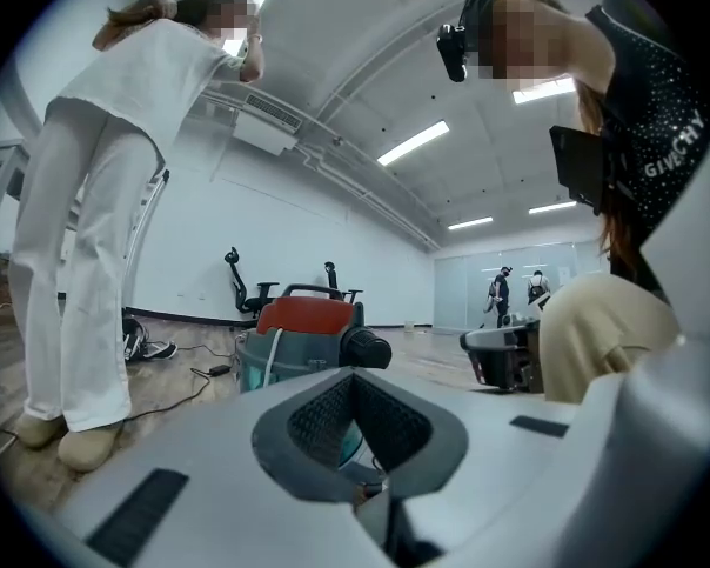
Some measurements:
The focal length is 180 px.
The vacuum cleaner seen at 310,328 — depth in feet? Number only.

1.0

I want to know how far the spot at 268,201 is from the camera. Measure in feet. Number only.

9.1

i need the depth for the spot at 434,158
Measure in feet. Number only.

11.4

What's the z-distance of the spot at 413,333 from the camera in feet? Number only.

12.9

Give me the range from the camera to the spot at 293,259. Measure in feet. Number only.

10.1

